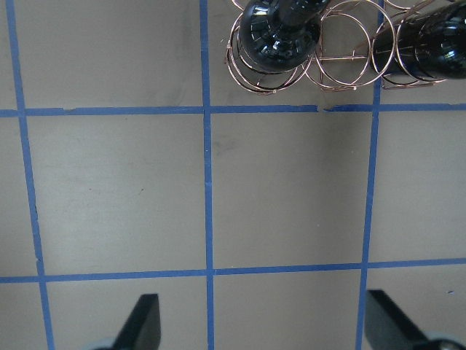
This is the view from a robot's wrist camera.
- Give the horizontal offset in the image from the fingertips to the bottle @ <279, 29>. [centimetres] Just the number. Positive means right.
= 2.3
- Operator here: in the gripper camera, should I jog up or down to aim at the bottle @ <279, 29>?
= up
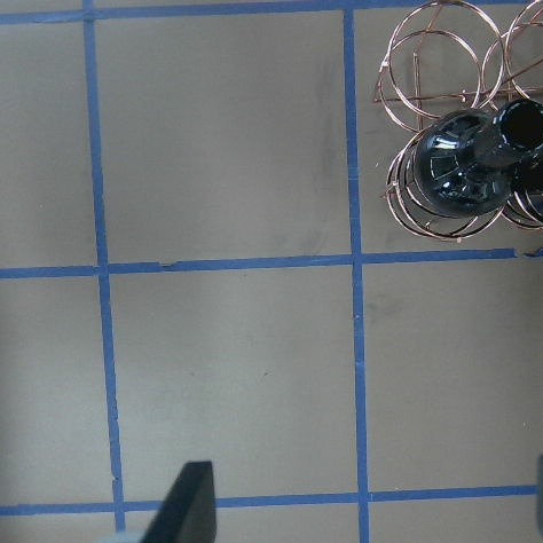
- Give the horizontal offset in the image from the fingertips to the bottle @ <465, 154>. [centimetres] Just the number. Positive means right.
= 6.7
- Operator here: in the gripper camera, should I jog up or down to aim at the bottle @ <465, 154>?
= up
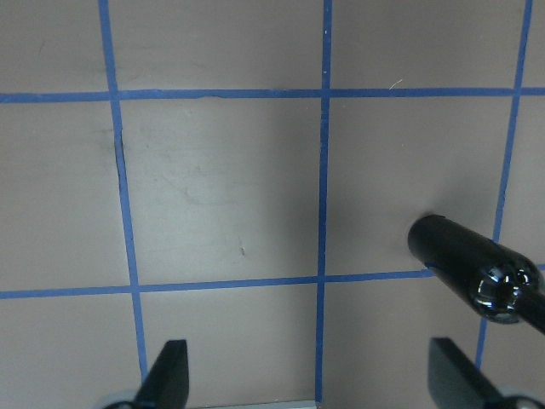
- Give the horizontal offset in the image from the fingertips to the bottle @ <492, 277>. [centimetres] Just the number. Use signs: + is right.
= 19.0
